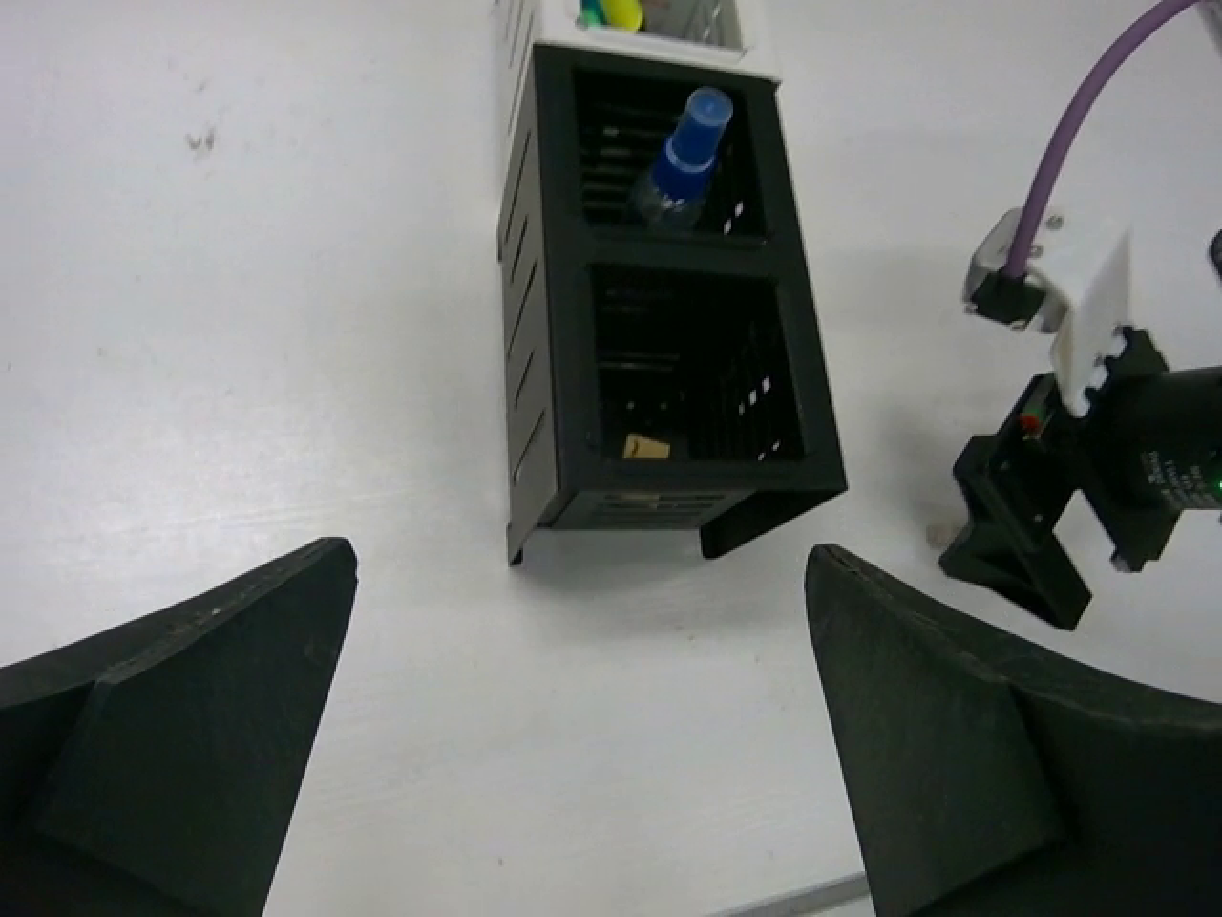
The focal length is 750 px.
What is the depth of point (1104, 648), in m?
0.421
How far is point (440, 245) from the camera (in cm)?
40.1
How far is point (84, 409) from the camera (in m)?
0.334
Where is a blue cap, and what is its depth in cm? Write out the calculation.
Position in the image: (684, 163)
Opposite edges: (670, 195), (722, 92)
Apparent span = √((722 - 670)² + (195 - 92)²) = 115 px
True span ≈ 4.2 cm
Distance from the camera = focal length × true span / apparent span = 750 × 4.2 / 115 = 27.4 cm
